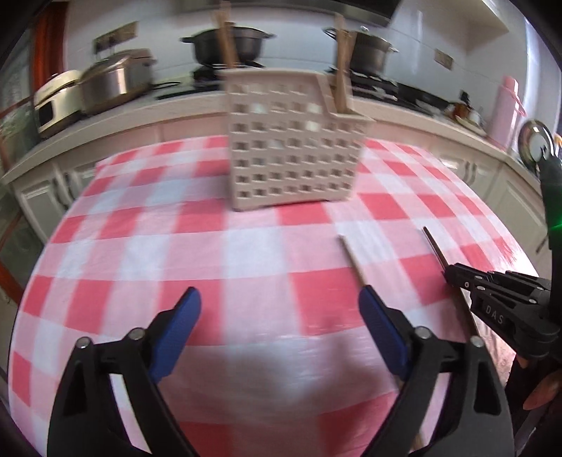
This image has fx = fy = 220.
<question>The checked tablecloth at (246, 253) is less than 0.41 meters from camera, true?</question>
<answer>yes</answer>
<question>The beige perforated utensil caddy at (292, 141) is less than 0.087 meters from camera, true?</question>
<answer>no</answer>
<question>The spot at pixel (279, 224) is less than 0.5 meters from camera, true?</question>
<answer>yes</answer>
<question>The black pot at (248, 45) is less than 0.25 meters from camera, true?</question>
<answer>no</answer>
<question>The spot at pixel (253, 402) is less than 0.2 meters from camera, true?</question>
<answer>yes</answer>
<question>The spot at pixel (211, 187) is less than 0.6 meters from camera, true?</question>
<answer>yes</answer>
